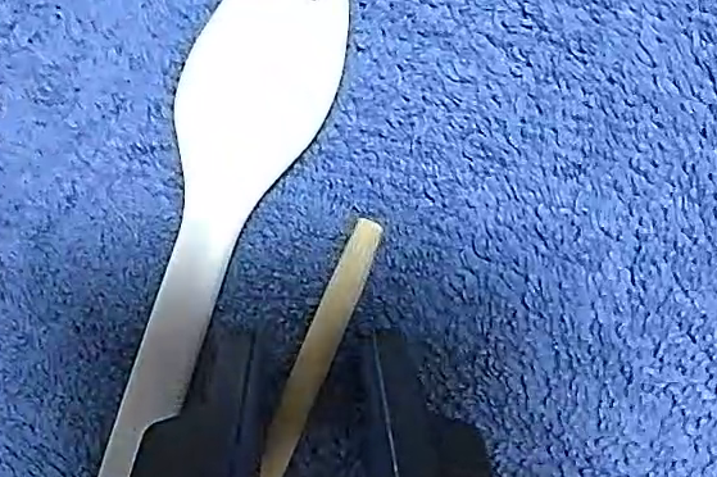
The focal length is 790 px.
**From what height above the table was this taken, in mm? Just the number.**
126

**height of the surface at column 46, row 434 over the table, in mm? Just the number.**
0

